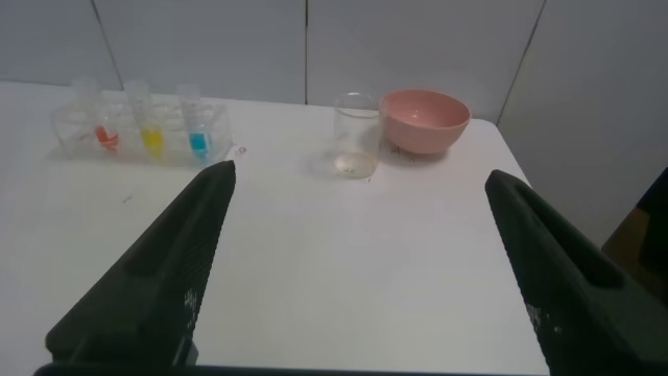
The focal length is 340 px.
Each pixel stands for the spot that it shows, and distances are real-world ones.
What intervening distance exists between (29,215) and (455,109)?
640 millimetres

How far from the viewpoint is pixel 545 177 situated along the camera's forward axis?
76.1cm

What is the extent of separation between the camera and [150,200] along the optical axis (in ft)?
1.52

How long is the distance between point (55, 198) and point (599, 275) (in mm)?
580

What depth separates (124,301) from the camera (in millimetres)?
68

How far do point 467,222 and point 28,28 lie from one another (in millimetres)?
874

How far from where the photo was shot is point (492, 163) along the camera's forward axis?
561mm

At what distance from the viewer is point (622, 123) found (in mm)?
670

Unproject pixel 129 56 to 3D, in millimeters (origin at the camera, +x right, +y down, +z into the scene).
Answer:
(-403, -269, 671)

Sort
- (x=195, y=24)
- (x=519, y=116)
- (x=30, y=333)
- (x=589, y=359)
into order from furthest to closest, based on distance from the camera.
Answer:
(x=519, y=116)
(x=195, y=24)
(x=30, y=333)
(x=589, y=359)

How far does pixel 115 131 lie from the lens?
52.0cm

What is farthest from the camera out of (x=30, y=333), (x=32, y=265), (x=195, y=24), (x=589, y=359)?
(x=195, y=24)

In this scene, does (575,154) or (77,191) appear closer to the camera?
(77,191)

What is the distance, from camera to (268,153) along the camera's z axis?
0.56 metres

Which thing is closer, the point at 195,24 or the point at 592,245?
the point at 592,245

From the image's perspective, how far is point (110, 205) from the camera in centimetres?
45.1

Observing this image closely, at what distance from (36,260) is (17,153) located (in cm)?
26.4

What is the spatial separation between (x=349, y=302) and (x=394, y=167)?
0.25 meters

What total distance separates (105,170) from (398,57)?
528 mm

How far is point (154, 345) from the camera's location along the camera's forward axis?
68 millimetres

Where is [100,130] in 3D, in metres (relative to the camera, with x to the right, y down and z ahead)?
(-0.353, -0.094, 0.513)

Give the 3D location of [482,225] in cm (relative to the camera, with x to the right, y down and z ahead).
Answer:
(20.2, 4.4, 45.1)

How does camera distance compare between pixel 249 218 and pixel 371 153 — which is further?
pixel 371 153
